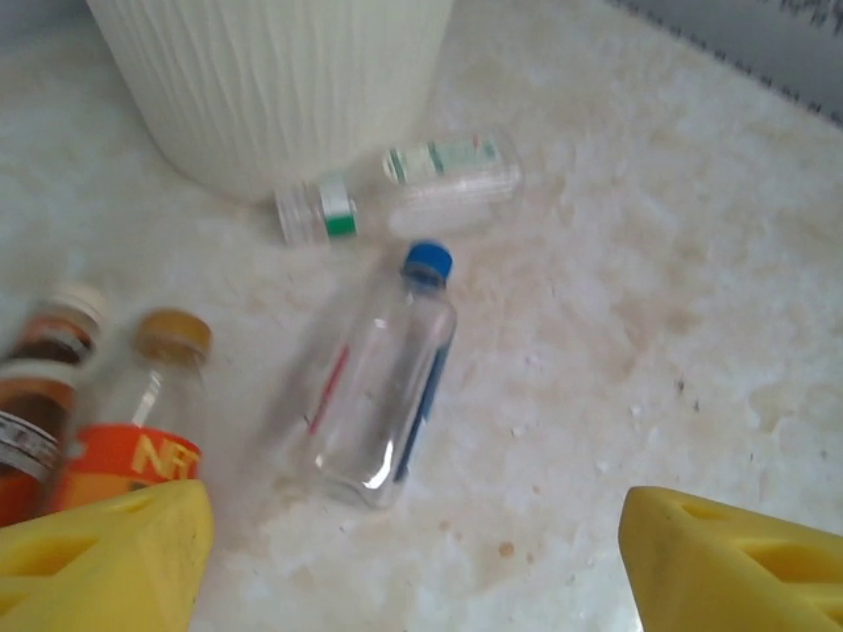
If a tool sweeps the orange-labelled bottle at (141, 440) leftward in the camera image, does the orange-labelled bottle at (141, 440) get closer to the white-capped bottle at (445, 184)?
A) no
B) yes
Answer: A) no
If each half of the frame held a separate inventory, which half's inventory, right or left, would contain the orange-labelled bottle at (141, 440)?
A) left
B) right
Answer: A) left
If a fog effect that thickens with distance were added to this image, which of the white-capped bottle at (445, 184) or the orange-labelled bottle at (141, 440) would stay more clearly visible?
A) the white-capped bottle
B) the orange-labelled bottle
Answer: B) the orange-labelled bottle
